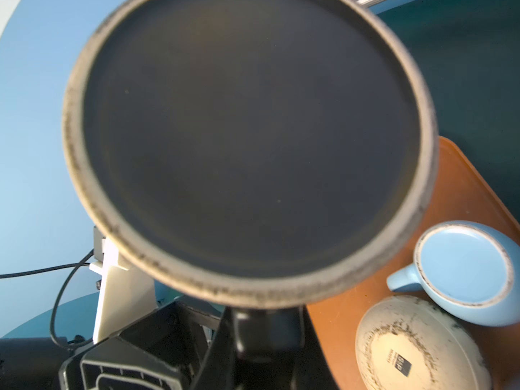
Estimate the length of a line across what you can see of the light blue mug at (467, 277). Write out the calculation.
Physical size ≈ 7.0 cm
Opposite edges: (452, 315), (488, 226)
Apparent size = √((488 - 452)² + (315 - 226)²) = 96 px
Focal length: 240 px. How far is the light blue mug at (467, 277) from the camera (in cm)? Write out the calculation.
Depth = focal length · physical size / apparent size = 240 · 7.0 / 96 = 17.5 cm
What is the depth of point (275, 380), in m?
0.066
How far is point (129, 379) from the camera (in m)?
0.142
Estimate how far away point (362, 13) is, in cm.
6.9
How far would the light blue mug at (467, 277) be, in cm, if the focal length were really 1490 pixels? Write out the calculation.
Depth = focal length · physical size / apparent size = 1490 · 7.0 / 96 = 108.6 cm
